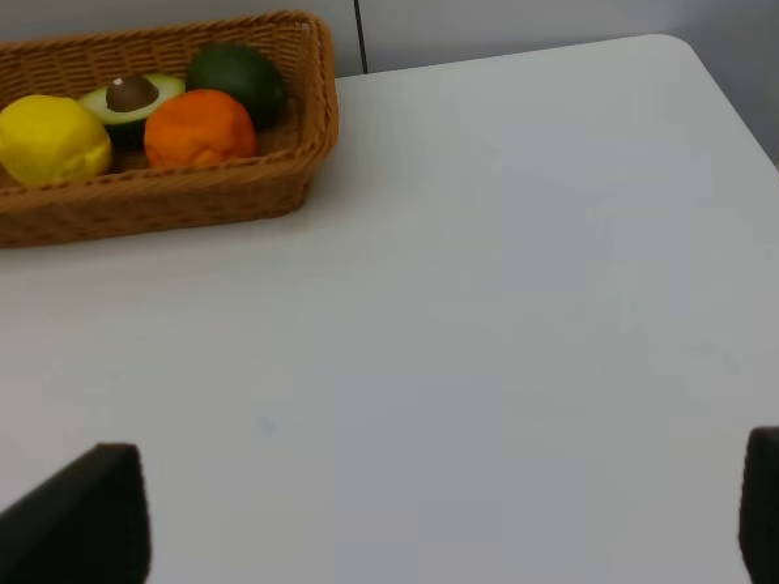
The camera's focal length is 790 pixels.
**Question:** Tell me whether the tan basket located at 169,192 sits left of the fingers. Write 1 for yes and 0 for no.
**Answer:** 1

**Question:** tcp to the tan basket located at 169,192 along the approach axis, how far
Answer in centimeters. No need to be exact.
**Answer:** Roughly 37 centimeters ahead of the tips.

